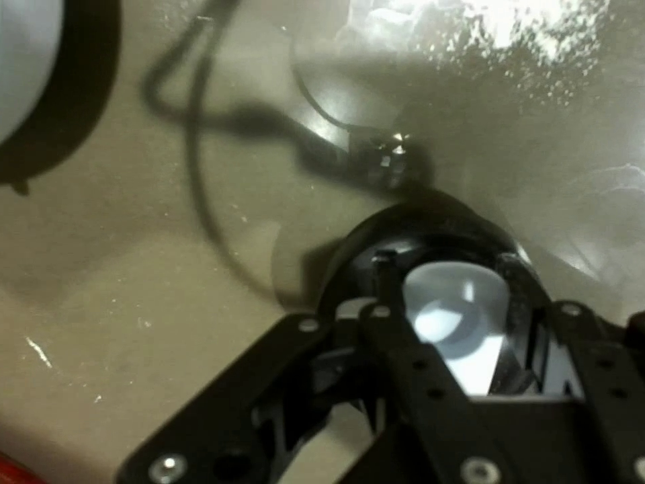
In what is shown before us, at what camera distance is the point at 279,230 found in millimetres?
231

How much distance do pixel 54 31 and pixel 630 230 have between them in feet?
0.771

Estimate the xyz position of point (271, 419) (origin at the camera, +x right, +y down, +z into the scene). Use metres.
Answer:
(-0.010, 0.035, 0.099)

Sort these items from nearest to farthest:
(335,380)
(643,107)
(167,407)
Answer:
(335,380), (643,107), (167,407)

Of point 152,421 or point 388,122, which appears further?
point 152,421

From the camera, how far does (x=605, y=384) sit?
3.48 inches

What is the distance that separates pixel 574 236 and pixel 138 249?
203mm

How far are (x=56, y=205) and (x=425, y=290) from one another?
0.184 m

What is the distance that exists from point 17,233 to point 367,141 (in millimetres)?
179

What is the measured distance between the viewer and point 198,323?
0.848 feet

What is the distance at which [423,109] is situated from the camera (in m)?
0.200

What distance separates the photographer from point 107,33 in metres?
0.210

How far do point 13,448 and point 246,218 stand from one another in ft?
0.721

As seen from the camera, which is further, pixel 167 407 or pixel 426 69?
pixel 167 407

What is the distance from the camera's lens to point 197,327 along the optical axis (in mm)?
259

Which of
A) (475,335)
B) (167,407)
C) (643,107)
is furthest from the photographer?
(167,407)

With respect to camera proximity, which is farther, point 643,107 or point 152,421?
point 152,421

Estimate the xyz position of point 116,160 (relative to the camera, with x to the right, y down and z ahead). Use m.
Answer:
(-0.093, -0.037, 0.231)

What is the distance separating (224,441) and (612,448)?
0.062 metres

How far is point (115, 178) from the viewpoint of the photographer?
0.235 meters

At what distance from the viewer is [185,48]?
0.678 ft

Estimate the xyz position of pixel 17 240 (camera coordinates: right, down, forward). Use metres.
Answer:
(-0.150, -0.001, 0.257)

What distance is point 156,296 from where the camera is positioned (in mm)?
256
